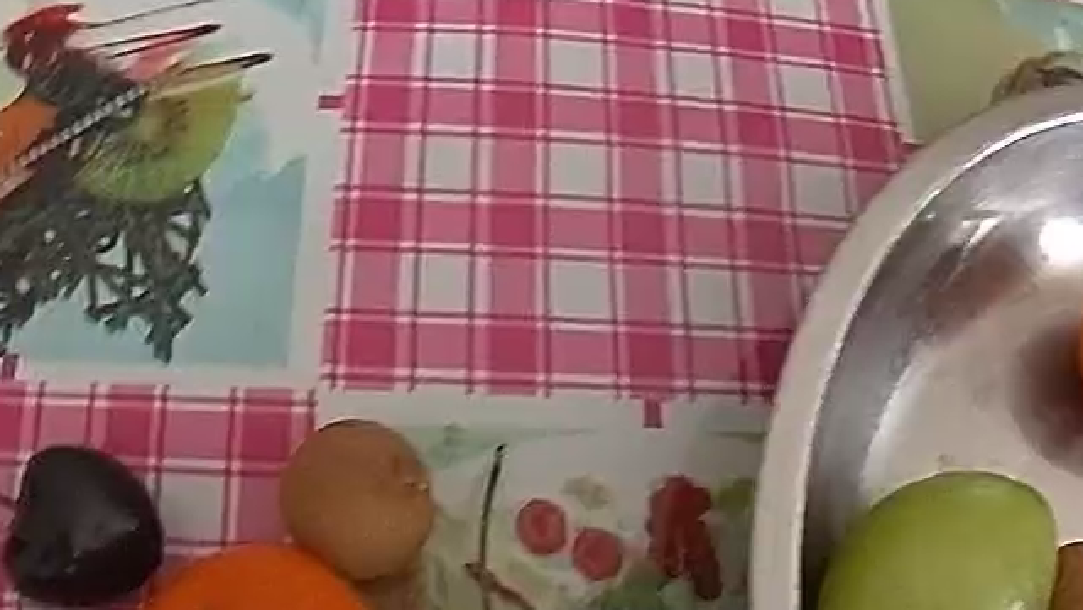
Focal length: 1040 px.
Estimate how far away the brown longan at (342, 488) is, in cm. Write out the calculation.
True size ≈ 2.6 cm
Edges: (288, 457), (429, 539)
Size in the image = √((429 - 288)² + (539 - 457)²) = 163 px
Depth = focal length × true size / size in the image = 1040 × 2.6 / 163 = 16.6 cm
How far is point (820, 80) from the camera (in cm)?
22.5
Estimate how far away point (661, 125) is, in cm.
21.4
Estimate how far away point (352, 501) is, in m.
0.16
